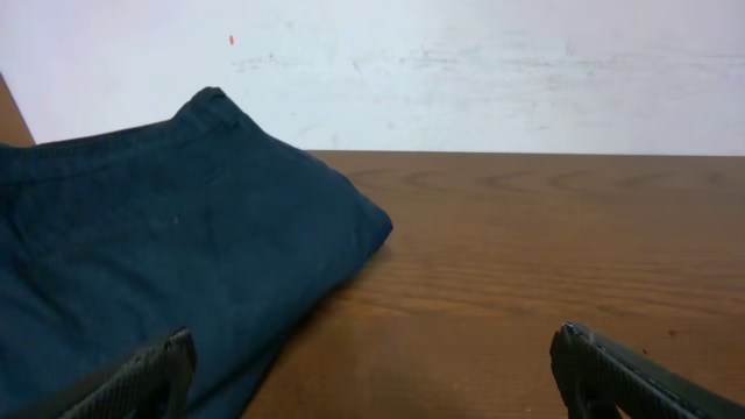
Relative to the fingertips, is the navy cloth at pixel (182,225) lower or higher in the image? The navy cloth at pixel (182,225) is higher in the image.
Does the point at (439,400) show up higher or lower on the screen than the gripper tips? In the photo, the point at (439,400) appears lower than the gripper tips.
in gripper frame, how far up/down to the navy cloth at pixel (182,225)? Go 5.6 cm down.
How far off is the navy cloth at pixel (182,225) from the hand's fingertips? The fingertips are 22.3 cm from the navy cloth.
